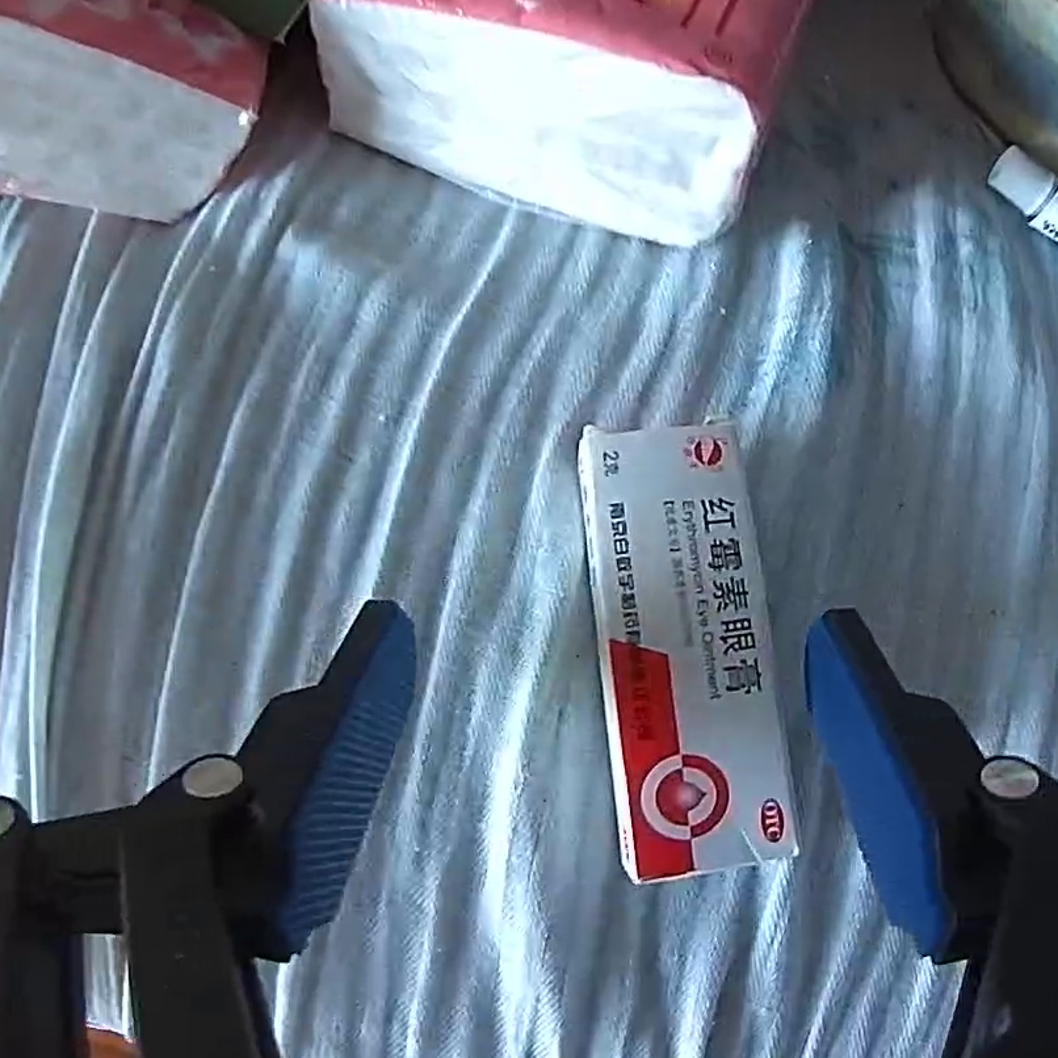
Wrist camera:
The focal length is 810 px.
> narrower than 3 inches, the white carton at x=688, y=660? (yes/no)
Yes
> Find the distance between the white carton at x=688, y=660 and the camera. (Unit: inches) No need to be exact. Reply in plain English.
The depth is 5 inches.
